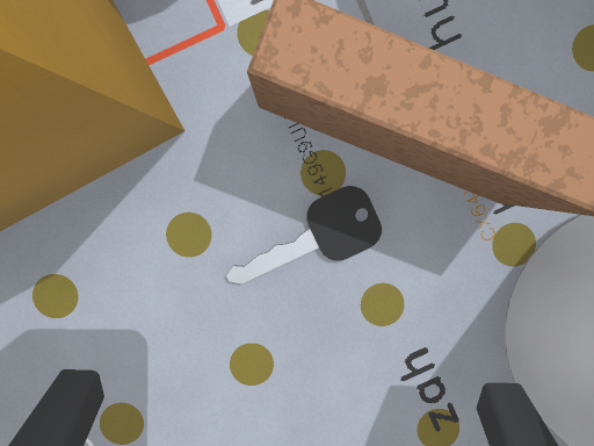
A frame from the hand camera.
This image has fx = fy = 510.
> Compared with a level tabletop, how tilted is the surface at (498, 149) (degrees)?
Approx. 0°.
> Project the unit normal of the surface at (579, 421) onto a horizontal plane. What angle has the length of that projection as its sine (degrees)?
Approx. 90°.
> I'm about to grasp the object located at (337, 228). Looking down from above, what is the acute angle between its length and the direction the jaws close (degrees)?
Approx. 27°.
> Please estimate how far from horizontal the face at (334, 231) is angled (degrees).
Approx. 0°.
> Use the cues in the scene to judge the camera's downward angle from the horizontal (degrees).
Approx. 84°.
